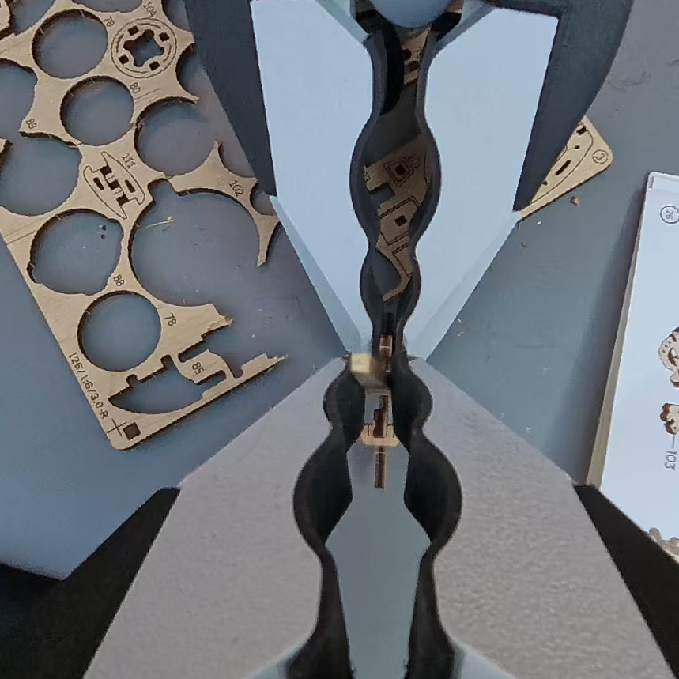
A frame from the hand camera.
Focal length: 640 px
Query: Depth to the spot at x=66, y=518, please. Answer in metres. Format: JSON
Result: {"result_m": 0.200}
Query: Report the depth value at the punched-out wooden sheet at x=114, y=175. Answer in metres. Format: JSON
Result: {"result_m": 0.224}
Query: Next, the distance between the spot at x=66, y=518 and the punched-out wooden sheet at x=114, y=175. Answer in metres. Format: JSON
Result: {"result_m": 0.112}
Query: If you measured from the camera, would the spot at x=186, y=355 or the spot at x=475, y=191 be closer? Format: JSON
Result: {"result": "spot at x=475, y=191"}
